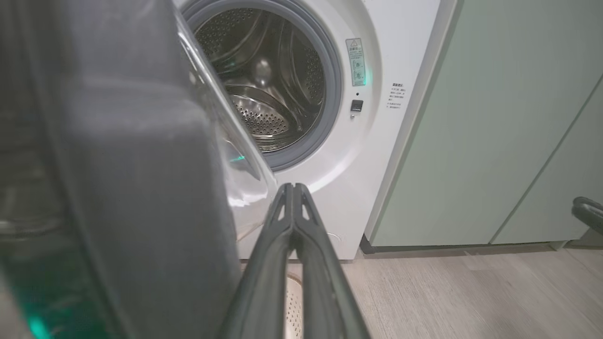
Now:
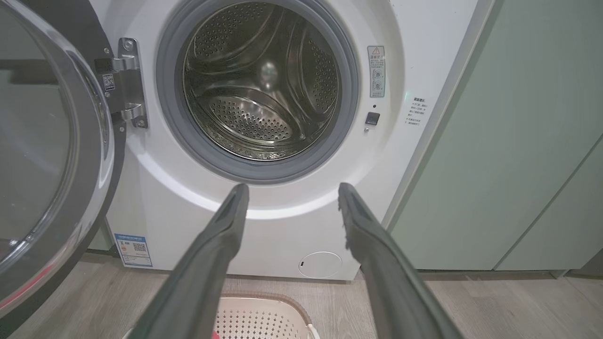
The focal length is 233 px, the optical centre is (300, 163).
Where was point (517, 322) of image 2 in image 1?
[515, 292]
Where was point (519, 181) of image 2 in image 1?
[504, 155]
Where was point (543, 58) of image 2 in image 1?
[513, 37]
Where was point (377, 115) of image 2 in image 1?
[360, 102]
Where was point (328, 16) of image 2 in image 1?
[307, 16]
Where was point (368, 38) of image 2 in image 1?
[346, 32]
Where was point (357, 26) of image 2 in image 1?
[334, 22]
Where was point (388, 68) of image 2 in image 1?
[367, 58]
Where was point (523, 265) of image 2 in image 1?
[519, 238]
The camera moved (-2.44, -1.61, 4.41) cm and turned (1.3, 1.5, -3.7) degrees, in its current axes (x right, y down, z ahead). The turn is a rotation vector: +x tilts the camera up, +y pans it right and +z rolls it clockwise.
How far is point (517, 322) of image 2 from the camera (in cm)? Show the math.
In image 1: (515, 292)
Lens distortion: too large to triangulate
Estimated depth ≈ 63.3 cm
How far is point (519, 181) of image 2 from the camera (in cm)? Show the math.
In image 1: (504, 155)
Lens distortion: too large to triangulate
Estimated depth ≈ 51.3 cm
